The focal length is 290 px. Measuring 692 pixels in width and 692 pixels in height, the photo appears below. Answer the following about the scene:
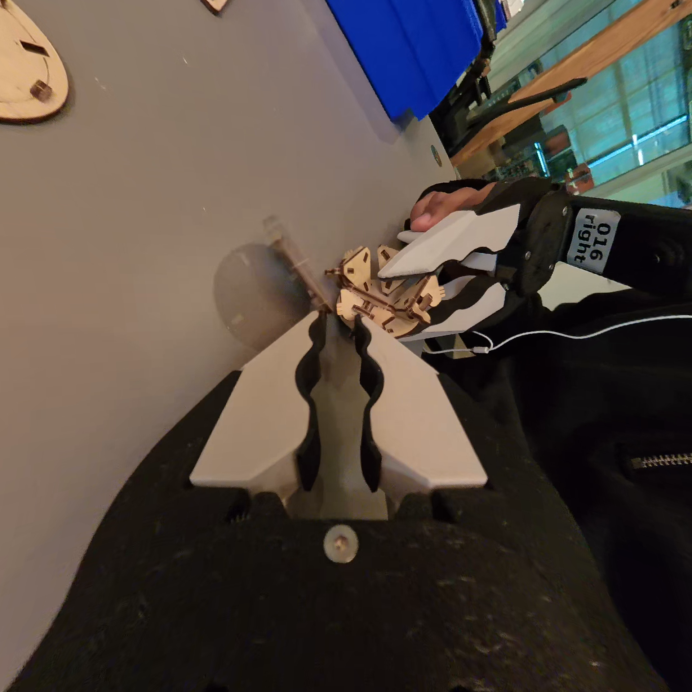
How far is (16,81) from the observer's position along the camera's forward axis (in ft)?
0.302

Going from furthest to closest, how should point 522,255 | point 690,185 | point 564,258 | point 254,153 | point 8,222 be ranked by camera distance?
point 690,185 → point 564,258 → point 522,255 → point 254,153 → point 8,222

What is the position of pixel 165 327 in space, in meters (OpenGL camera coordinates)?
(-0.068, 0.007, -0.109)

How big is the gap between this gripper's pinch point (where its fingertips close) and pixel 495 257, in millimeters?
136

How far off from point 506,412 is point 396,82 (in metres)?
0.357

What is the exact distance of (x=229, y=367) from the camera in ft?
0.406

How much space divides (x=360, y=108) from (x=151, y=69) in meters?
0.220

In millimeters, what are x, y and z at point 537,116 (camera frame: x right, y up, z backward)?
(2748, 3286, -4165)

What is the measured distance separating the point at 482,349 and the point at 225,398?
280 millimetres

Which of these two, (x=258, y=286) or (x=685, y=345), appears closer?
(x=258, y=286)

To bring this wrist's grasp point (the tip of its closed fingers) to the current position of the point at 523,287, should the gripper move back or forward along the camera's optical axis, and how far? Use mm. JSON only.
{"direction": "forward", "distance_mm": 59}

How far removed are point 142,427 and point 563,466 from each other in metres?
0.261

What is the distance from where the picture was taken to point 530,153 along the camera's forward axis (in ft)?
15.330

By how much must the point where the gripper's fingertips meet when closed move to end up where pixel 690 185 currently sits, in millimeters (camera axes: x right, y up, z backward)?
(4473, 2068, -3622)

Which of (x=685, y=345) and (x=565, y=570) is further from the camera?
(x=685, y=345)

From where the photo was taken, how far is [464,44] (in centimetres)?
27.6

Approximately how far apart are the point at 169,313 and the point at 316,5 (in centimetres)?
35.1

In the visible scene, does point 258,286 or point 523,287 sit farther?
point 523,287

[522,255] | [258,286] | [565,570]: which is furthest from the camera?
[522,255]

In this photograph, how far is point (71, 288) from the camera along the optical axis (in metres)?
0.092

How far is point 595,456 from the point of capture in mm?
206

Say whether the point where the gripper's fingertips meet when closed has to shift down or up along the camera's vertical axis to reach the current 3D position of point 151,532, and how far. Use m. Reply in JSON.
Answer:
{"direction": "down", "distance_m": 0.050}

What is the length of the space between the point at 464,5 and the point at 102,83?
31.8 centimetres

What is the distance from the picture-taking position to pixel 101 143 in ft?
0.355

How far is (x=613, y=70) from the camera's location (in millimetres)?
3921

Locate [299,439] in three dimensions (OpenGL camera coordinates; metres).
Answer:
(-0.012, -0.024, -0.073)

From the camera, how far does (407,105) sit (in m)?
0.327
